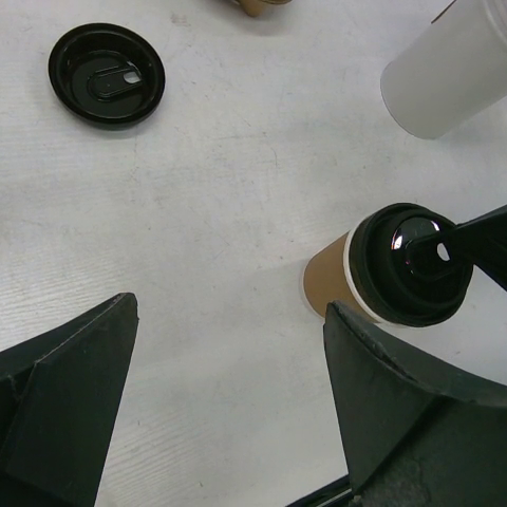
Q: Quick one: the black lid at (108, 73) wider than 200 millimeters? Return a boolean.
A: False
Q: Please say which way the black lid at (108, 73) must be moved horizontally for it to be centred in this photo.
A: right
